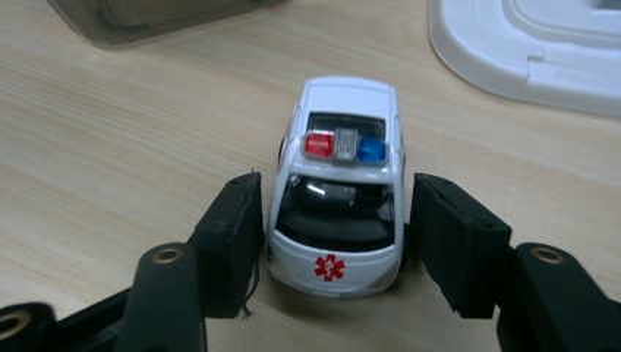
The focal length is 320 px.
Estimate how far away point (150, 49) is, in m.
0.162
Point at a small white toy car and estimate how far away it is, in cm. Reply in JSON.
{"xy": [334, 233], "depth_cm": 8.0}
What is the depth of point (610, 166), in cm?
12.4
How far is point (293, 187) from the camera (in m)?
0.084
